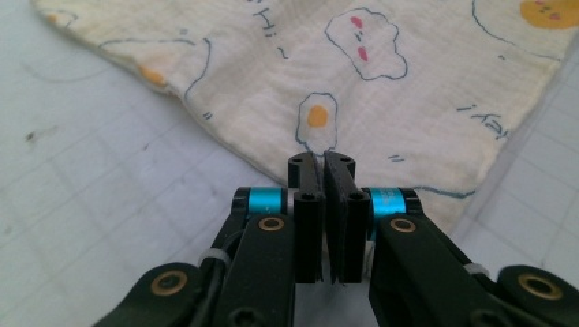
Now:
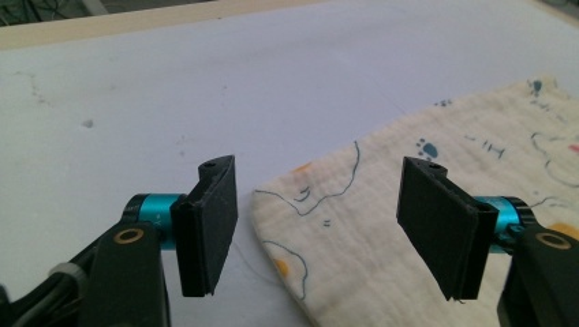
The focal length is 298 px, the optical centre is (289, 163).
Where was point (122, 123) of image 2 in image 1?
out of view
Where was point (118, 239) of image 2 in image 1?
on the gripper
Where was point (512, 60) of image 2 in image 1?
out of view
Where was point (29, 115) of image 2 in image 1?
out of view
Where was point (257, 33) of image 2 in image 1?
out of view
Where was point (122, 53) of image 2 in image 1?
out of view
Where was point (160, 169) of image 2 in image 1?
out of view
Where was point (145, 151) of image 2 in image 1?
out of view
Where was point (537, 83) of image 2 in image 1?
out of view
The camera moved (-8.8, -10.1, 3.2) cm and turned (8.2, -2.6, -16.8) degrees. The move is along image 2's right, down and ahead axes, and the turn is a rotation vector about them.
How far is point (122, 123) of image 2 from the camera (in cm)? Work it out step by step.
Same point in image 1: out of view, so can't triangulate
Depth ~ 17.3 cm
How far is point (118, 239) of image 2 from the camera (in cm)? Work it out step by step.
Same point in image 1: it moves with the camera, so can't triangulate
Depth ~ 6.3 cm
